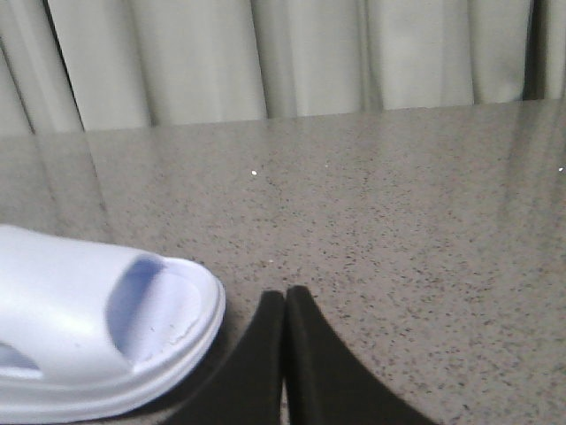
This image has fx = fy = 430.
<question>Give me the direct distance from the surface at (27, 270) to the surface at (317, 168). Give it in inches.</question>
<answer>Just about 11.1 inches.</answer>
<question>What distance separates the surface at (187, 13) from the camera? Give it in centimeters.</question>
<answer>About 57.0 centimeters from the camera.</answer>
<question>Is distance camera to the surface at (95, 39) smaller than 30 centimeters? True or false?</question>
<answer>false</answer>
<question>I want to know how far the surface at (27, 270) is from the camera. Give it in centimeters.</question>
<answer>20.5 centimeters from the camera.</answer>
